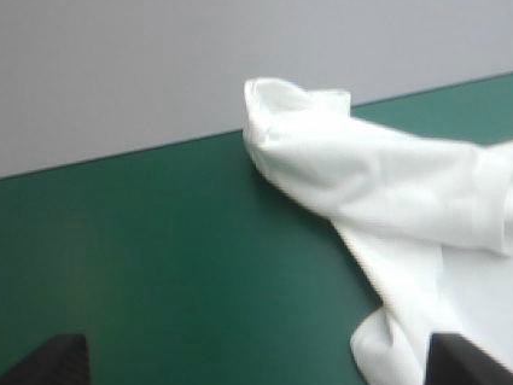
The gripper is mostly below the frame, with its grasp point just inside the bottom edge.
how far ahead along the gripper direction is the cloth at (507, 244)
A rough figure will do. -> 28 centimeters
State the lateral offset of the cloth at (507, 244) with respect to the gripper tips. A rough figure will do. -> 18 centimeters to the right
